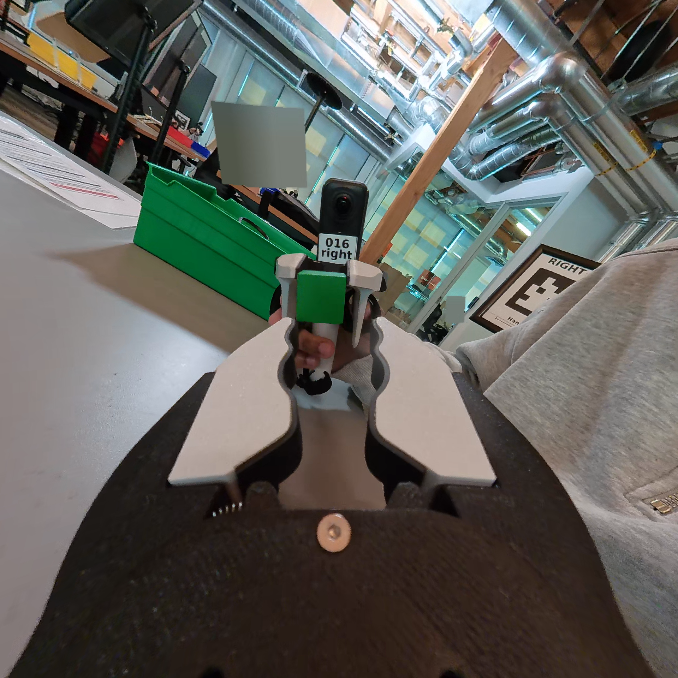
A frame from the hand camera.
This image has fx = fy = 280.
Estimate depth: pixel column 59, row 266. I need it in metres. Leave out the unit.
0.254

How far away does pixel column 647, row 87 sit from the point where this was shot? I need it in metres. Leave out the unit.
1.831

Please tell me the depth of pixel column 655, row 547 as seen from the camera. I need it in metres. Leave out the unit.
0.145

Estimate depth: pixel column 343, row 423. I need it in metres. Leave out the unit.
0.311

